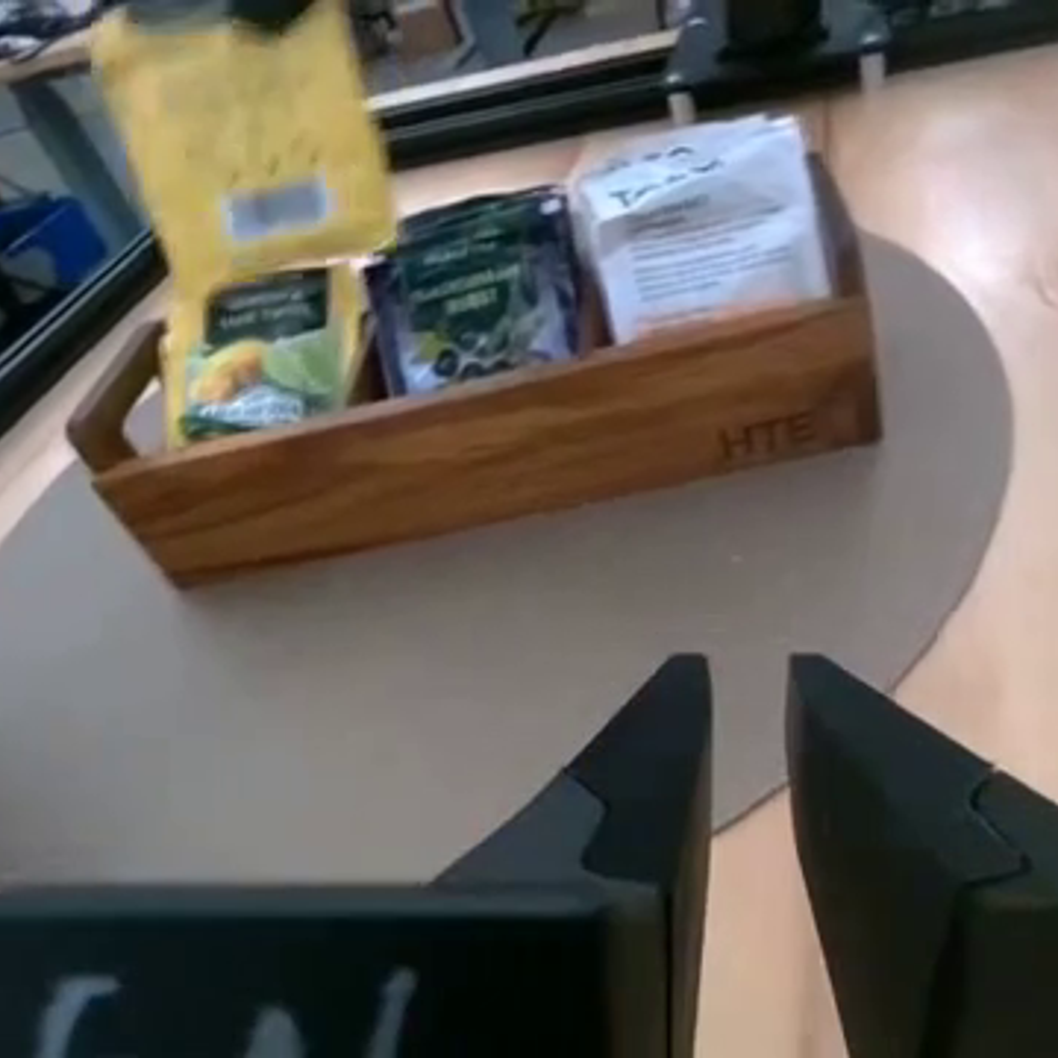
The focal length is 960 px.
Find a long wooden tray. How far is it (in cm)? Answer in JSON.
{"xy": [509, 442], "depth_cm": 28.9}
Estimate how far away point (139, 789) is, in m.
0.255
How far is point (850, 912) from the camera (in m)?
0.080
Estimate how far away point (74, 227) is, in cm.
287.6
